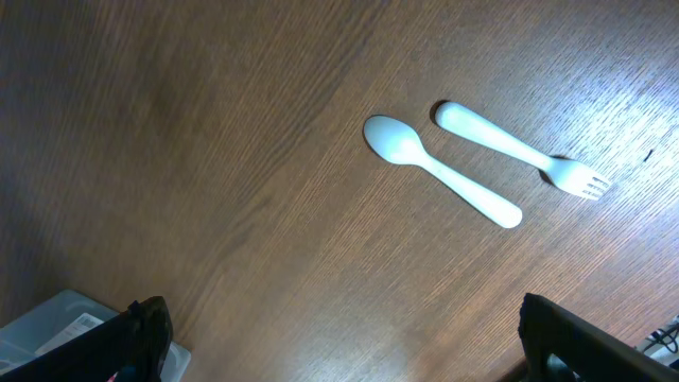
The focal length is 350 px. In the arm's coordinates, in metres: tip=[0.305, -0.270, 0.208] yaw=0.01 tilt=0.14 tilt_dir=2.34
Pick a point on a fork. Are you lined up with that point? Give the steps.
Fork: pixel (574, 178)
Going straight down, the gripper lands at: (362, 150)
Gap right in the image ≈ 0.173 m
Gap up in the image ≈ -0.017 m
Image right, in the arm's axes = (cos(yaw), sin(yaw)) = (cos(0.01), sin(0.01)) = (1.000, 0.010)
Image up, in the arm's axes = (-sin(yaw), cos(yaw)) = (-0.010, 1.000)
Move = gap right × image right + gap up × image up = 0.173 × (1.000, 0.010) + (-0.017) × (-0.010, 1.000) = (0.173, -0.015) m
Target = tip + move = (0.305, -0.270) + (0.173, -0.015) = (0.478, -0.285) m
Distance to move = √(0.173² + (-0.015)²) = 0.174 m
Lined up (within 0.02 m)? 0.174 ≥ 0.02, so no
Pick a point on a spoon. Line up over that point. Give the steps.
Spoon: pixel (393, 138)
Going straight down, the gripper lands at: (362, 150)
Gap right in the image ≈ 0.025 m
Gap up in the image ≈ 0.013 m
Image right, in the arm's axes = (cos(yaw), sin(yaw)) = (cos(0.01), sin(0.01)) = (1.000, 0.010)
Image up, in the arm's axes = (-sin(yaw), cos(yaw)) = (-0.010, 1.000)
Move = gap right × image right + gap up × image up = 0.025 × (1.000, 0.010) + 0.013 × (-0.010, 1.000) = (0.025, 0.013) m
Target = tip + move = (0.305, -0.270) + (0.025, 0.013) = (0.330, -0.257) m
Distance to move = √(0.025² + 0.013²) = 0.028 m
Lined up before the move (within 0.02 m)? 0.028 ≥ 0.02, so no
